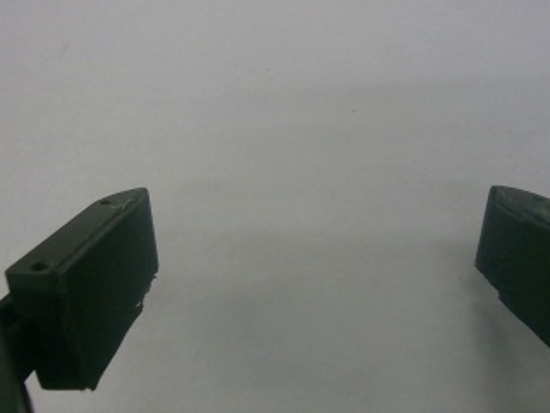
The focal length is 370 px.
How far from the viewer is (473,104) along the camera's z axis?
13.3 centimetres

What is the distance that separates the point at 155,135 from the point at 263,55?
5.6cm

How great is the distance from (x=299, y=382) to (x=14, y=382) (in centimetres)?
7.5

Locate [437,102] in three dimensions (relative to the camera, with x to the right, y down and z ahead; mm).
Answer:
(60, -39, 136)

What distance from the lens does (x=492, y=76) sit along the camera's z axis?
0.14m

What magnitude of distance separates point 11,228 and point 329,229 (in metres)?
0.12

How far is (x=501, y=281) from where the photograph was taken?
8.3 cm

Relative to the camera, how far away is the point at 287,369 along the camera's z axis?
0.358 ft

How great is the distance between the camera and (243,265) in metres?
0.12

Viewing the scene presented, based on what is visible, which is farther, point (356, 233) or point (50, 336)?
point (356, 233)

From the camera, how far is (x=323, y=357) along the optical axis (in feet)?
0.36

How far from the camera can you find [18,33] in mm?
190

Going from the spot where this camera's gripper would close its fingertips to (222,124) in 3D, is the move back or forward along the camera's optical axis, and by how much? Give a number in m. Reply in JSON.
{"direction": "forward", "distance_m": 0.037}

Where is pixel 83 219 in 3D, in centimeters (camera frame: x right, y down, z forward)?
(-4.1, 0.3, 8.2)

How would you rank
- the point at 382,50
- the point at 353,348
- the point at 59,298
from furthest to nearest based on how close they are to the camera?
the point at 382,50 → the point at 353,348 → the point at 59,298

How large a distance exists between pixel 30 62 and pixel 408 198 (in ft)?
0.60

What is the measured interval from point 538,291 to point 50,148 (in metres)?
0.17

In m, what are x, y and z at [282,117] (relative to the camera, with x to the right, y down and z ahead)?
(0.003, -0.034, 0.145)

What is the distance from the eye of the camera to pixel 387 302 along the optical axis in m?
0.11

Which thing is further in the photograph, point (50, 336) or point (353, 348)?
point (353, 348)

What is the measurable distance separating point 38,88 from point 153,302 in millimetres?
118

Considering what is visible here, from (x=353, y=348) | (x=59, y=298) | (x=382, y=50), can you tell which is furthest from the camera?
(x=382, y=50)

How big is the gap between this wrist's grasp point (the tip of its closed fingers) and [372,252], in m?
0.02

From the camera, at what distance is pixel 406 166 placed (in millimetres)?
128

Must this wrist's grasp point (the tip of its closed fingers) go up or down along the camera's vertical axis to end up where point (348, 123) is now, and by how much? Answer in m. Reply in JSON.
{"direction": "up", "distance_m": 0.038}

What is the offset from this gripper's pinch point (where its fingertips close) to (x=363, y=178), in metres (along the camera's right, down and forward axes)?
(0.018, -0.016, 0.017)

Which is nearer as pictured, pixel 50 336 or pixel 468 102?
pixel 50 336
